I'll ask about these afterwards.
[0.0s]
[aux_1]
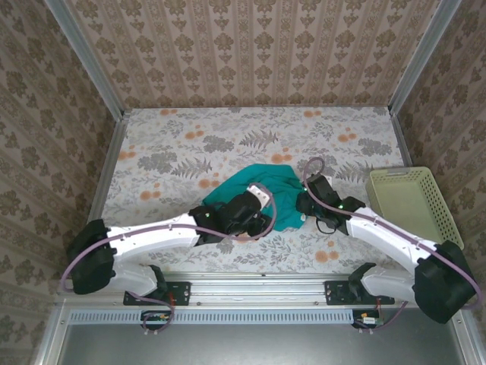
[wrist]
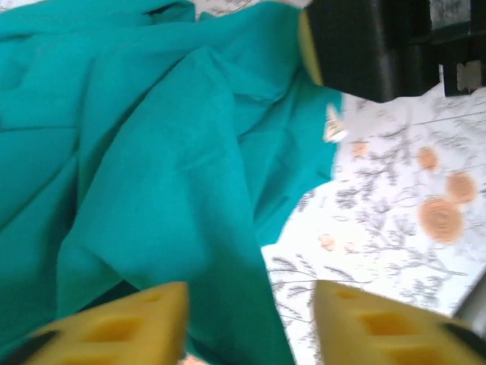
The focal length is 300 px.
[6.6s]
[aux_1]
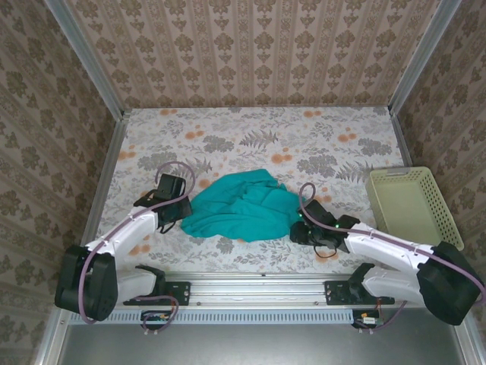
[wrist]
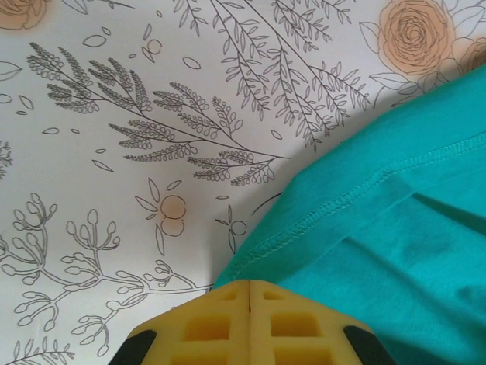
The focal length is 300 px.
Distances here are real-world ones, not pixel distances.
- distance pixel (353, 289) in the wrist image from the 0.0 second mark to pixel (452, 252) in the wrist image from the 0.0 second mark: 22 cm
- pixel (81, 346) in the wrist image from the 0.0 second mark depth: 6 cm
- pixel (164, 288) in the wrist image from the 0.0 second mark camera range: 8 cm
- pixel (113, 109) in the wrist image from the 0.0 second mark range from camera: 18 cm
